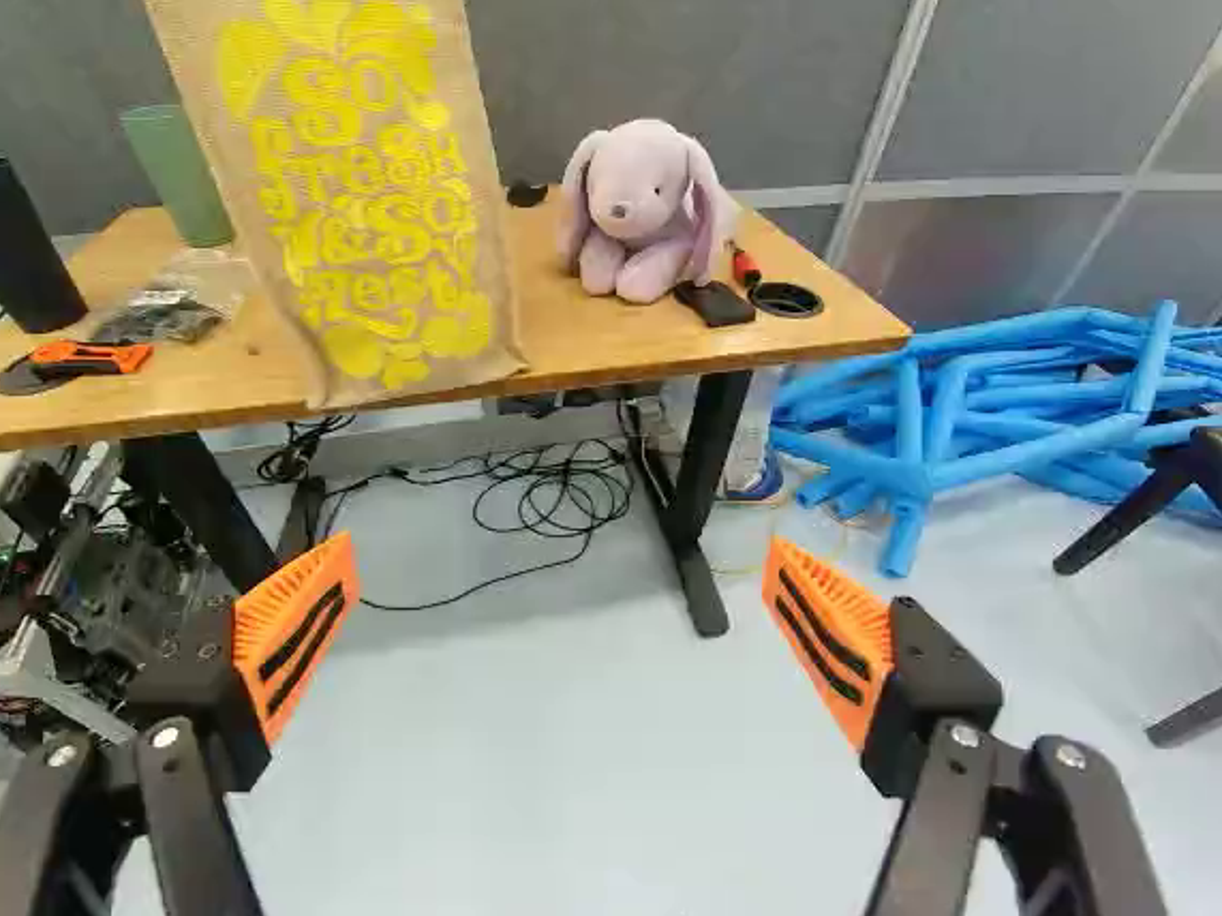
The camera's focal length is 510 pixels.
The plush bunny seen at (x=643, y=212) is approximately 19.1 cm in width.
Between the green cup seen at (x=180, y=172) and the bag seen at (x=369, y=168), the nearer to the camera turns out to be the bag.
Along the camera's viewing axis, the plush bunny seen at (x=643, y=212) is 56.0 cm out.
